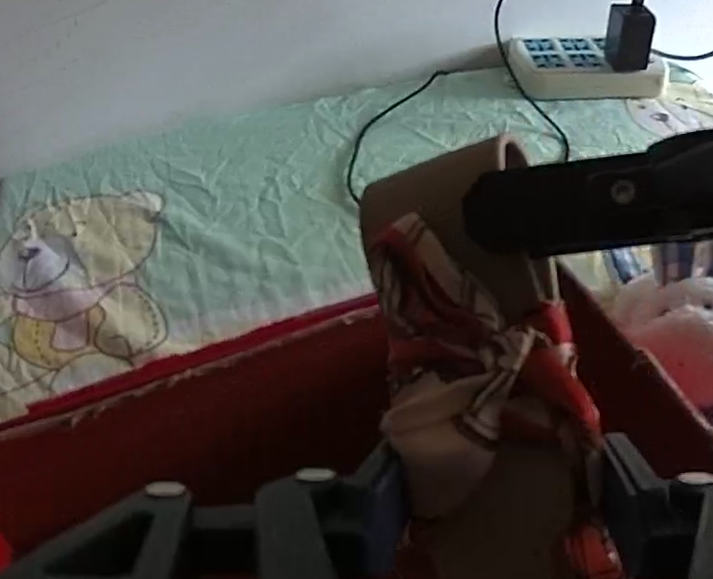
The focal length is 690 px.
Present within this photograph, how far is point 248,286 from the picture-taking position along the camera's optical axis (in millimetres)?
487

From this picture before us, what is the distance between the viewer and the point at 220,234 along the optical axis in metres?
0.530

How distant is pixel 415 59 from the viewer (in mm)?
697

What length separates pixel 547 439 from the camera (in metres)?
0.124

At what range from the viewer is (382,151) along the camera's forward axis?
23.81 inches

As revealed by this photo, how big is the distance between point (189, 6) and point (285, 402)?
43.8cm

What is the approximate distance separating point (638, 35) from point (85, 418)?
612mm

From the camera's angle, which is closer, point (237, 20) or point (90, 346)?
point (90, 346)

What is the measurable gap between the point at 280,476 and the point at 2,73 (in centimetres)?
47.3

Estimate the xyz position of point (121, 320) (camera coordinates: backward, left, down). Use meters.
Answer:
(-0.467, 0.167, 0.021)

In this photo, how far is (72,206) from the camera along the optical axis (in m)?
0.569

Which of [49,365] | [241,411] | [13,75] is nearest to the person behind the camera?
[241,411]

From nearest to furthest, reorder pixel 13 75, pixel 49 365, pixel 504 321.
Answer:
pixel 504 321 → pixel 49 365 → pixel 13 75

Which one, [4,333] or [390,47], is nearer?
[4,333]

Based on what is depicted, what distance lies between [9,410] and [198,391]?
0.724 ft

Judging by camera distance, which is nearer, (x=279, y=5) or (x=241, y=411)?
(x=241, y=411)

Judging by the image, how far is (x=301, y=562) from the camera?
3.22 inches

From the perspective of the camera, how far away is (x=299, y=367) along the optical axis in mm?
287

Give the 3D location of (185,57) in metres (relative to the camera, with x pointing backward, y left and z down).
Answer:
(-0.617, 0.169, -0.214)

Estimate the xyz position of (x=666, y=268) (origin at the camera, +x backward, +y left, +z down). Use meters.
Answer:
(-0.343, -0.164, -0.012)

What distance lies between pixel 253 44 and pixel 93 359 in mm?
343

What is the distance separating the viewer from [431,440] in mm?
127

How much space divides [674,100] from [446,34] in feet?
0.841
